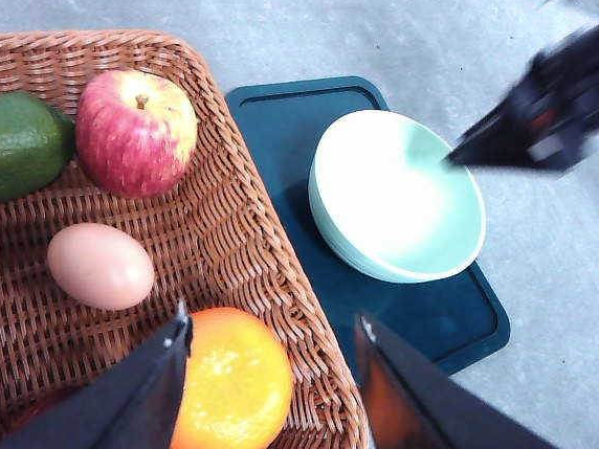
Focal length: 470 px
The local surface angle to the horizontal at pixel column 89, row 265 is 23°.
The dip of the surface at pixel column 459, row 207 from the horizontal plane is 63°.
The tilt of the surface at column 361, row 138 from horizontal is 60°.
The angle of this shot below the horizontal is 55°.
